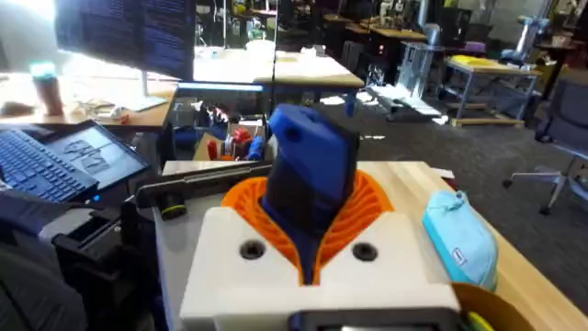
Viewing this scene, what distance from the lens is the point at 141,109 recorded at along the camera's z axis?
1.443m

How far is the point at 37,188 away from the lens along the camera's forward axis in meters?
0.768

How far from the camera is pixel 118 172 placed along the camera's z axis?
0.886 metres

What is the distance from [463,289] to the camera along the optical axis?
45.7cm

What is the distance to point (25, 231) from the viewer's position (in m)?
0.365

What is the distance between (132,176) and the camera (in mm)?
896

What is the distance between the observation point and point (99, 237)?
0.364 meters

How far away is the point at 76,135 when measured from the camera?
37.15 inches

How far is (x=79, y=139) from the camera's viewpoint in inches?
36.93
